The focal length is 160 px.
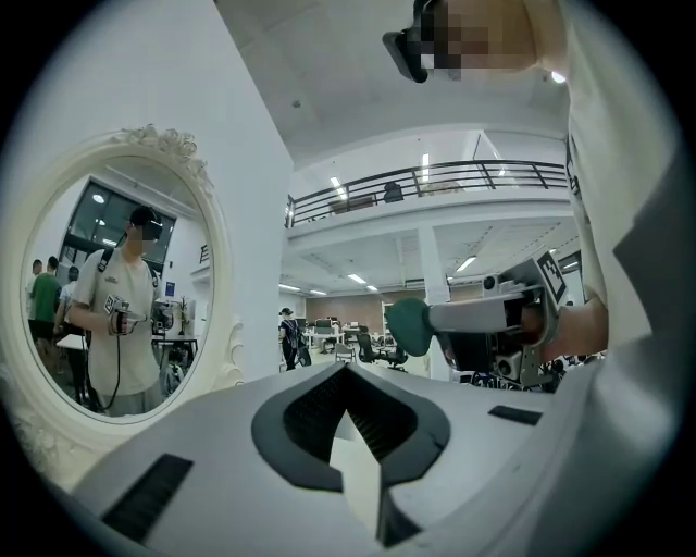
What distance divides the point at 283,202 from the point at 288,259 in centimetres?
288.5

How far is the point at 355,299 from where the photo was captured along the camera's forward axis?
509.0cm

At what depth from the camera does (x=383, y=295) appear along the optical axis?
4.964 meters

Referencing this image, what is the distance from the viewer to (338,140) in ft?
10.170

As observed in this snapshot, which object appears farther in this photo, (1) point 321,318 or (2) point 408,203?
(1) point 321,318

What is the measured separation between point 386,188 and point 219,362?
3.394m

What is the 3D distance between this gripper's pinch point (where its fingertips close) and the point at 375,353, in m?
3.999

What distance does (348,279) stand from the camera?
4.732m

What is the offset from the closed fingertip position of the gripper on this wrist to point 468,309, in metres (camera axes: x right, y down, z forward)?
(0.096, -0.026, 0.012)

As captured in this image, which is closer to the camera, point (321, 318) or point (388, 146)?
point (388, 146)

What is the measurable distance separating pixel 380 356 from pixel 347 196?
11.451 feet

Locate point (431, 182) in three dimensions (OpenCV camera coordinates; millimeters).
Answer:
(1522, -1739, 2556)

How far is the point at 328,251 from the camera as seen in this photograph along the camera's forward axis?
10.777ft

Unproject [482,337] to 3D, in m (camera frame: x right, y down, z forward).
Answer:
(0.134, 0.060, 0.131)

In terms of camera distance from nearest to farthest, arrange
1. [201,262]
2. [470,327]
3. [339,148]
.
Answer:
[470,327] → [339,148] → [201,262]

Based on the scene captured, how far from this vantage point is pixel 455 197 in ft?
7.063

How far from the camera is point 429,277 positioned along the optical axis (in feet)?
6.964

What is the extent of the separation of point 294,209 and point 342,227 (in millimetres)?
1376

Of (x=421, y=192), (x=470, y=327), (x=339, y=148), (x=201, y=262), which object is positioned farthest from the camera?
(x=201, y=262)

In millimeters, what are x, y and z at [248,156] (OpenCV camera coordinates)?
(-370, -455, 475)

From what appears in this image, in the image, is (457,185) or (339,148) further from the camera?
(339,148)

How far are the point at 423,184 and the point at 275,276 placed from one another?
3061 mm

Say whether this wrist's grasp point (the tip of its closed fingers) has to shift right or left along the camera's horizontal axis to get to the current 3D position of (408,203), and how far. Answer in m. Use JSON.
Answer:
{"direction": "right", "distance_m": 0.951}

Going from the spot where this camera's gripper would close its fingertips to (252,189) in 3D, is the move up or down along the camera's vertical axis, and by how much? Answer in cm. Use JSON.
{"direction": "up", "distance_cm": 37.2}

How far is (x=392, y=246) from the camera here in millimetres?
3233

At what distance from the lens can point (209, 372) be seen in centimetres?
28.8

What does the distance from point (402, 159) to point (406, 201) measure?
7.576 feet
